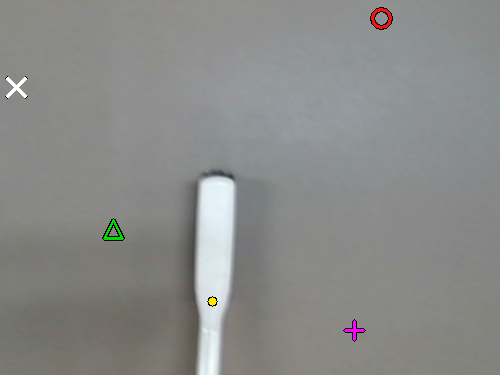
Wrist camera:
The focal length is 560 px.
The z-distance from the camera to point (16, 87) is 61.6cm.
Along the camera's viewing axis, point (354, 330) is 64.8cm out.
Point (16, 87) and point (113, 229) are 19.3cm apart.
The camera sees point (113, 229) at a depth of 63.0cm.
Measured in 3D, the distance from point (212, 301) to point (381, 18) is 36.3cm.
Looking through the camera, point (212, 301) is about 59.2cm away.
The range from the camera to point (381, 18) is 62.8cm.
